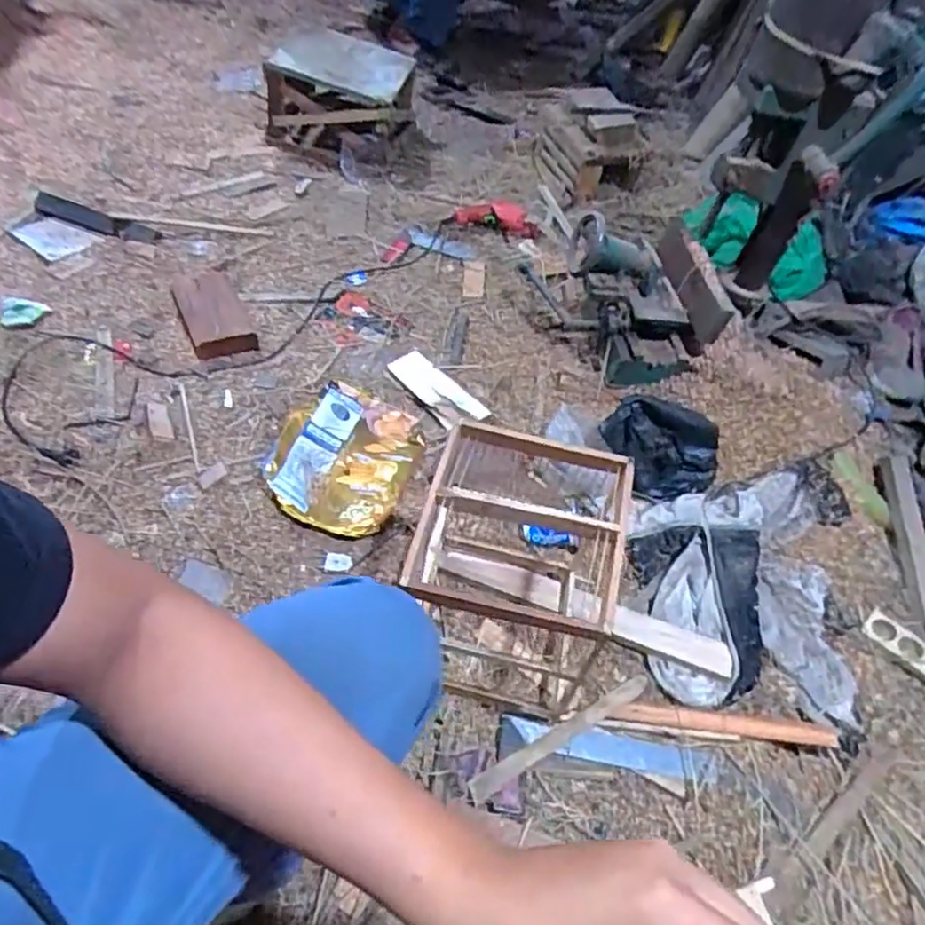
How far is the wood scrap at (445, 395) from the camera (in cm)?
122.1
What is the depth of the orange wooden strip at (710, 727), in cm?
90.5
